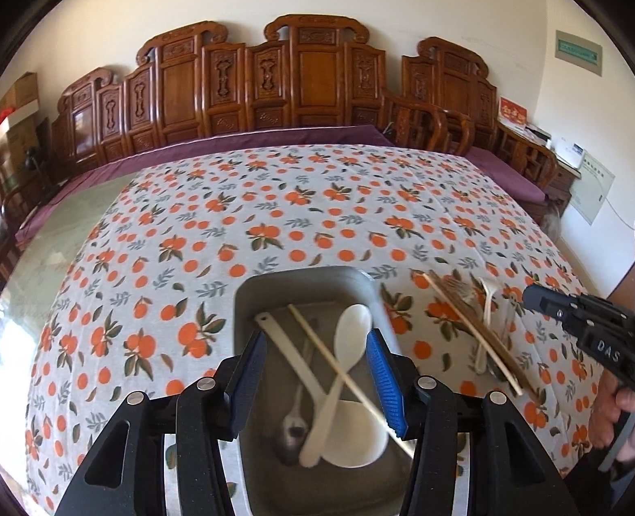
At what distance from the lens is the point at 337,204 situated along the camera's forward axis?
1.318ft

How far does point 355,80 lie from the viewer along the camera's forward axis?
3.358 feet

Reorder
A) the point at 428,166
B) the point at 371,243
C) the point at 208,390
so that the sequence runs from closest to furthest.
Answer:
the point at 208,390 → the point at 371,243 → the point at 428,166

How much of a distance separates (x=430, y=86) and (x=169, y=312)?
5.010 ft

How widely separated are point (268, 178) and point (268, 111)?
0.837m

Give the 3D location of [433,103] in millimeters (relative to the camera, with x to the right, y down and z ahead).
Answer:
(648, -881, 1100)

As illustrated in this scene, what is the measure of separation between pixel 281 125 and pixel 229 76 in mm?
386

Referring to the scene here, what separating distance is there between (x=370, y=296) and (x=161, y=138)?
53.66 inches

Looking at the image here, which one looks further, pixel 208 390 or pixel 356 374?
pixel 356 374

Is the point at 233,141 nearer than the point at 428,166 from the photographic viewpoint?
No

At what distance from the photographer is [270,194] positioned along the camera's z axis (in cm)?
42.0

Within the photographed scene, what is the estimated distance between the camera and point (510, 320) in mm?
246

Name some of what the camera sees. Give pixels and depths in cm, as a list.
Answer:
- grey tray (252, 292): 22.1 cm

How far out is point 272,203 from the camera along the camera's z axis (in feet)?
1.312

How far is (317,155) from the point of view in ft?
1.834

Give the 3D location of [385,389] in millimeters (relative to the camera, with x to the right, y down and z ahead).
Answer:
(26, 50, 85)

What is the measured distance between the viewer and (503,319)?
249 mm

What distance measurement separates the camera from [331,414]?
0.541ft
